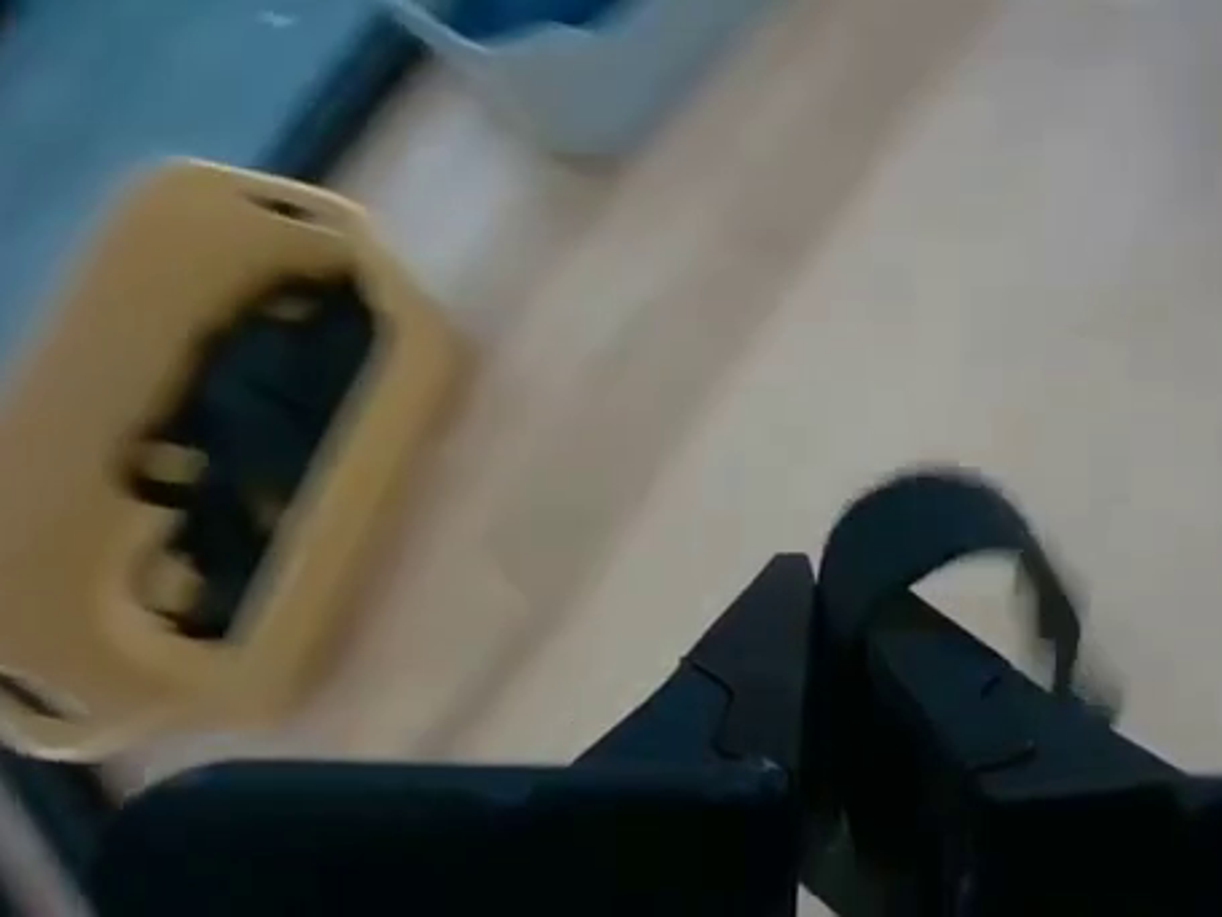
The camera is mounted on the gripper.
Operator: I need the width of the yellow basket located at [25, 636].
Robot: Approximately 15.3 cm.
